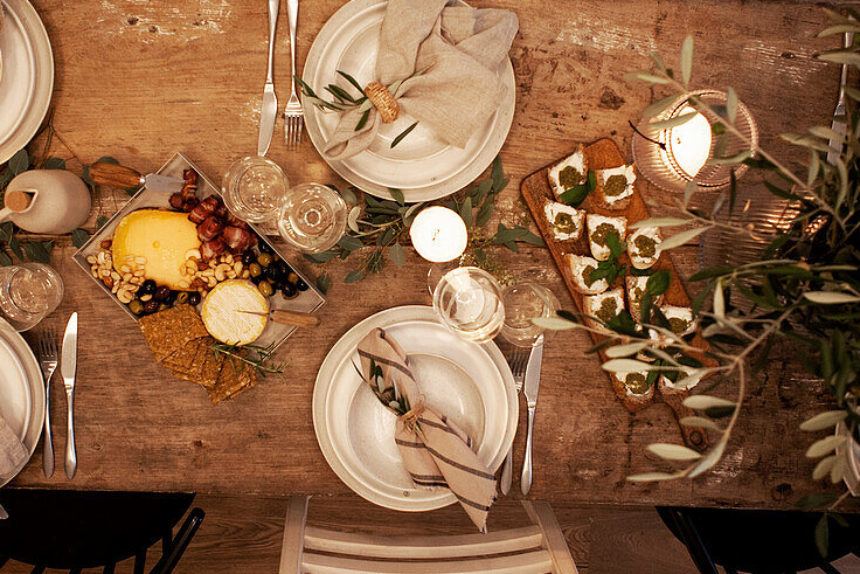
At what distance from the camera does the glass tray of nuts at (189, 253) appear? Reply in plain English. The camera is separated from the glass tray of nuts at (189, 253) by 39.1 inches.
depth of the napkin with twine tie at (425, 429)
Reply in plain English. The scene depth at the napkin with twine tie at (425, 429) is 37.7 inches.
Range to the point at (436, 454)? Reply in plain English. Measured from the camera, the point at (436, 454) is 37.8 inches away.
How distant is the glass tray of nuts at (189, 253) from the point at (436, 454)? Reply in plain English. Measured point to point, the point at (436, 454) and the glass tray of nuts at (189, 253) are 15.5 inches apart.
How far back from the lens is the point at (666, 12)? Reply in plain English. The distance from the camera to the point at (666, 12) is 40.7 inches.
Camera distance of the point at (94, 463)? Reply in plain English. The point at (94, 463) sits 39.8 inches from the camera.
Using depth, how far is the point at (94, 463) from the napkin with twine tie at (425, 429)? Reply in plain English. The estimated distance from the napkin with twine tie at (425, 429) to the point at (94, 463) is 16.9 inches.
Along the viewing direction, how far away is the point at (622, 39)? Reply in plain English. In this image, the depth of the point at (622, 39) is roughly 40.7 inches.
